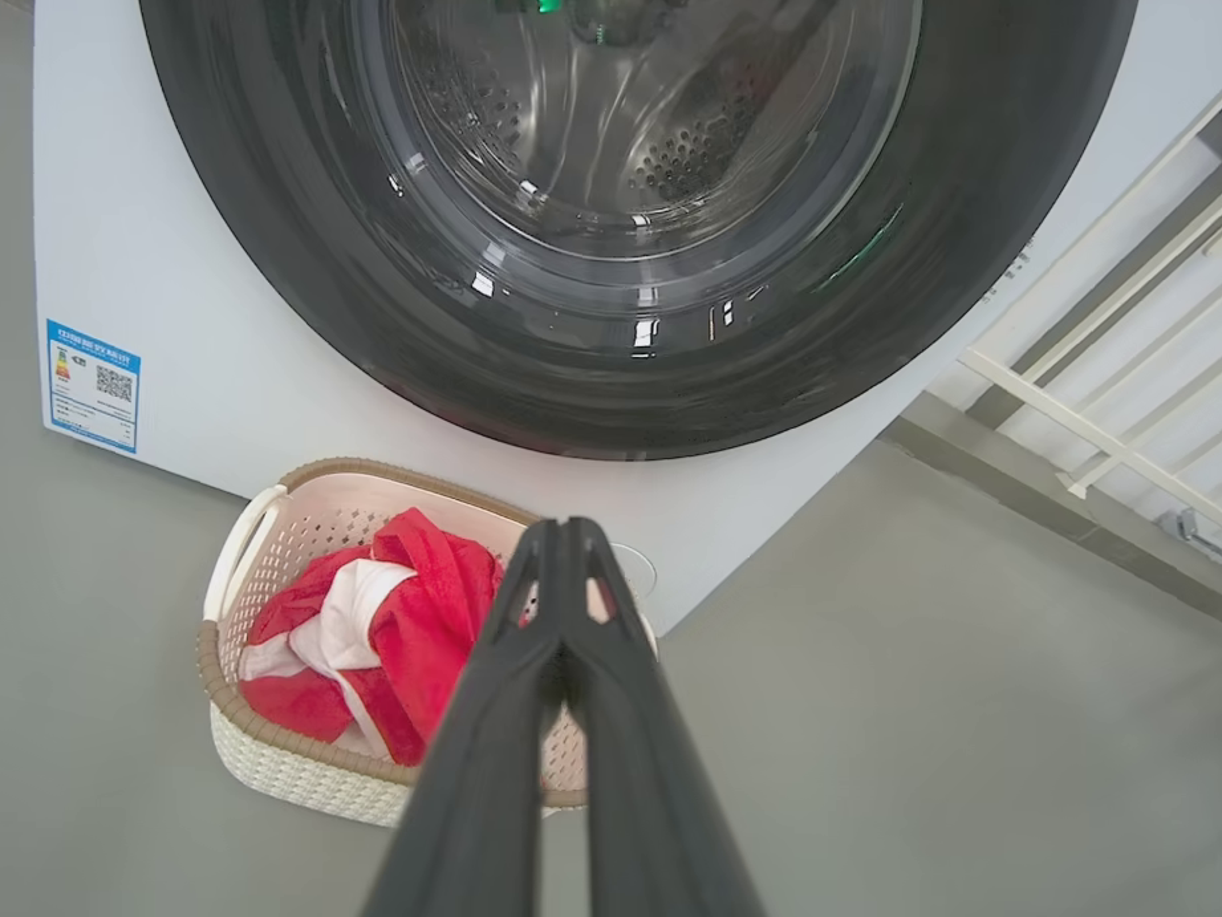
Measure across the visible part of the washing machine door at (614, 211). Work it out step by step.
Real size ≈ 48.2 cm
Opposite edges: (220, 211), (1047, 211)
Apparent size = 1047 - 220 = 827 px
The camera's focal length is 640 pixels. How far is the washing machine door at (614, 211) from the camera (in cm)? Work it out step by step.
Distance = focal length × real size / apparent size = 640 × 48.2 / 827 = 37.3 cm
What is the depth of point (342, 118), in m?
0.36
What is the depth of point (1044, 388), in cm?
151.9
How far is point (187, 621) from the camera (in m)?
0.49
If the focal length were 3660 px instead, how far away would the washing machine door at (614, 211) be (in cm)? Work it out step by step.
Distance = focal length × real size / apparent size = 3660 × 48.2 / 827 = 213.3 cm
